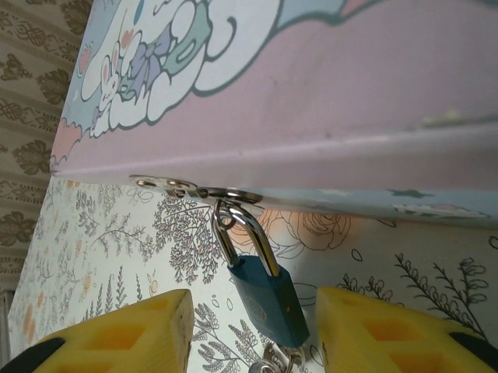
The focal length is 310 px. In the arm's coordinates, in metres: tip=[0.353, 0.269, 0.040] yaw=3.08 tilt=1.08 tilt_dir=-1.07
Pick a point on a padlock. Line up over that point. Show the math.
Padlock: pixel (268, 299)
Where the gripper would land: (255, 301)
Error right in the image ≈ 0.006 m
Error up in the image ≈ 0.000 m
Image right, in the arm's axes = (cos(yaw), sin(yaw)) = (cos(3.08), sin(3.08)) = (-0.998, 0.062)
Image up, in the arm's axes = (-sin(yaw), cos(yaw)) = (-0.062, -0.998)
Move = error right × image right + error up × image up = 0.006 × (-0.998, 0.062) + 0.000 × (-0.062, -0.998) = (-0.006, 0.000) m
Target = tip + move = (0.353, 0.269) + (-0.006, 0.000) = (0.347, 0.269) m
Length of the move = √((-0.006)² + 0.000²) = 0.006 m
Lined up before the move (within 0.02 m)? 0.006 < 0.02, so yes
